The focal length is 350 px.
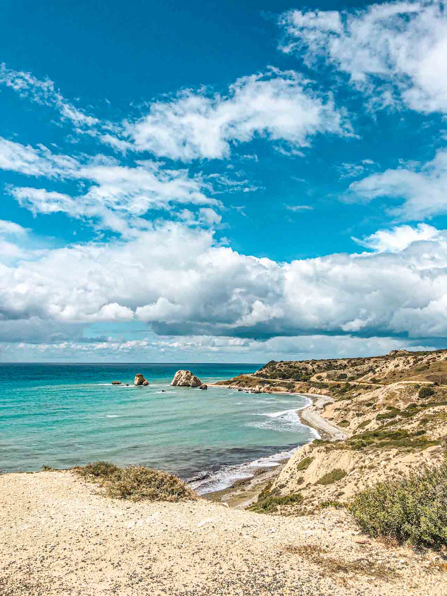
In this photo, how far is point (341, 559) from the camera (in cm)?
1194

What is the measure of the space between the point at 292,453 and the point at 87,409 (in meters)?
52.0

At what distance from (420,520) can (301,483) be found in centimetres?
1476

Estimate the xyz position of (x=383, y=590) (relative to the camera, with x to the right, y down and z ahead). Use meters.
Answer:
(4.55, 8.32, 9.98)

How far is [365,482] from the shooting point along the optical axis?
21.2 meters

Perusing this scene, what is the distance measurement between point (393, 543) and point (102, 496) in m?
15.4

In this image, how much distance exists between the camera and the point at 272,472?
35.1 metres

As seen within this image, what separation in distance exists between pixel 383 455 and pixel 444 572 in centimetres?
1470

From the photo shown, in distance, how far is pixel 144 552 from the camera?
13086 millimetres

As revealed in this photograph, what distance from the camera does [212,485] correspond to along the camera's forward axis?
31.6 meters

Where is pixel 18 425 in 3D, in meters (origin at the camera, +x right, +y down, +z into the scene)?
(-32.88, 20.49, 56.25)

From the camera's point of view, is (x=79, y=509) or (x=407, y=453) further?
(x=407, y=453)

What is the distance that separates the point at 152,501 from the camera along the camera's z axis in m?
19.7

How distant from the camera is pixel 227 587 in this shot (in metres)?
10.5

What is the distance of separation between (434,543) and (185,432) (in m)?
47.9

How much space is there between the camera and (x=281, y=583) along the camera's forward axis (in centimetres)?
1062

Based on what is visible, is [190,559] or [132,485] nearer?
[190,559]

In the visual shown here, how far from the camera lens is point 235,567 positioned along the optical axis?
11703mm

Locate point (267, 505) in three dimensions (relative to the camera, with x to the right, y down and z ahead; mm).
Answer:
(2767, 13074, 22156)

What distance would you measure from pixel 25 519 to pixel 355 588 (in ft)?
49.8

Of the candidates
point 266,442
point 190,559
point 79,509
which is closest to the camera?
point 190,559

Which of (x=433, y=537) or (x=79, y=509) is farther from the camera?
(x=79, y=509)

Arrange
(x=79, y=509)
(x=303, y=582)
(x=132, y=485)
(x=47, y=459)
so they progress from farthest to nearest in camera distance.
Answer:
1. (x=47, y=459)
2. (x=132, y=485)
3. (x=79, y=509)
4. (x=303, y=582)
